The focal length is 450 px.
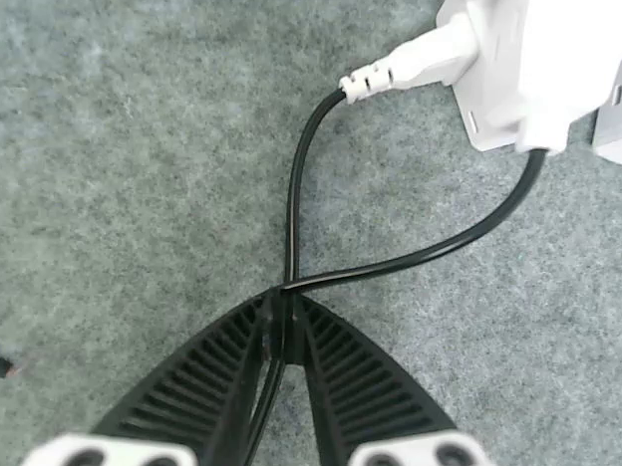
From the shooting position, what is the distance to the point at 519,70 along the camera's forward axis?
0.335 feet

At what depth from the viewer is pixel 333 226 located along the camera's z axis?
5.53 inches

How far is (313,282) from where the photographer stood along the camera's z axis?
123 mm

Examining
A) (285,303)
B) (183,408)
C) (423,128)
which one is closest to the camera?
(183,408)

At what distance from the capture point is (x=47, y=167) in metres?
0.128

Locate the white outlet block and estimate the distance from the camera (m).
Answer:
(548, 54), 0.099 m

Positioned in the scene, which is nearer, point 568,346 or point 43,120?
point 43,120

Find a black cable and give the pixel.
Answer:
[294,203]

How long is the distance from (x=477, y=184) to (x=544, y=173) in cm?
2.5

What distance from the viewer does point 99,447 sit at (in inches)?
2.84

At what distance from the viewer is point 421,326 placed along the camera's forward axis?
143 millimetres

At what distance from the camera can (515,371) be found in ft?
0.483

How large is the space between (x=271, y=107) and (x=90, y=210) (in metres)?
0.061

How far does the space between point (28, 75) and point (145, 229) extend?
5.4 centimetres

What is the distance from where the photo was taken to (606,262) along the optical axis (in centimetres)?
15.5

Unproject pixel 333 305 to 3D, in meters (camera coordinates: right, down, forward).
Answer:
(0.007, 0.022, 0.139)

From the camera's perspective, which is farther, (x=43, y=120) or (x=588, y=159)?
(x=588, y=159)

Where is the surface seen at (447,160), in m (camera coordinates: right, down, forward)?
(0.045, -0.024, 0.148)

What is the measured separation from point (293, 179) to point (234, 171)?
1.8cm
